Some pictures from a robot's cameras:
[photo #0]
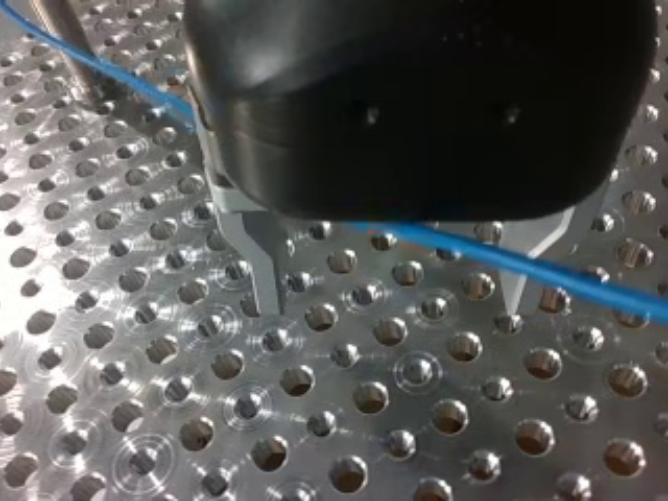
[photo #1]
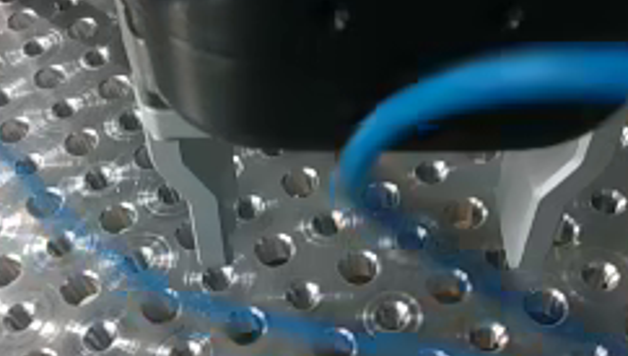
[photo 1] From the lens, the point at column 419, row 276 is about 6.9 inches away.
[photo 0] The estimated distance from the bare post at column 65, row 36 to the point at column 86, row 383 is 5.1 inches.
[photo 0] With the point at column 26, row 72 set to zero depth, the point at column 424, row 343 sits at -3.9 inches.
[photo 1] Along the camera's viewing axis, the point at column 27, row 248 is 7.5 inches out.
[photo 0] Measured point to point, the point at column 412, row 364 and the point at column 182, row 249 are 3.2 inches apart.
